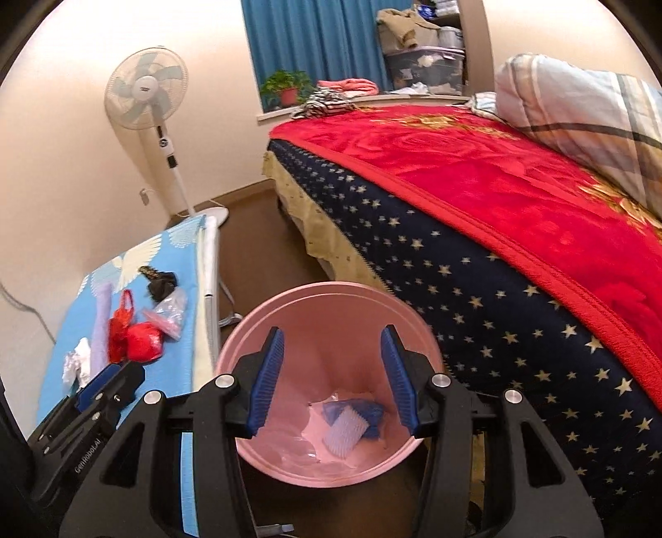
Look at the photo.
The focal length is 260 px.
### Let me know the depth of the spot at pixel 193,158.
1.27 meters

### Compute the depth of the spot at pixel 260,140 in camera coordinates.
1.40 meters

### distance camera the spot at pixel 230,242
1.19 meters

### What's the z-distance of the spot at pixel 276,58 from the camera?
1.52 meters

